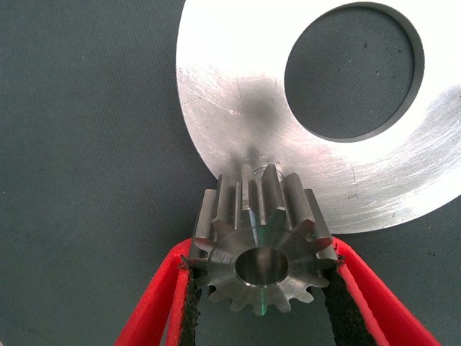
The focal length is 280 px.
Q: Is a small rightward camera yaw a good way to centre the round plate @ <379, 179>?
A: yes
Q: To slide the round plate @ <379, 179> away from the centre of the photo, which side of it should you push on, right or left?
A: left
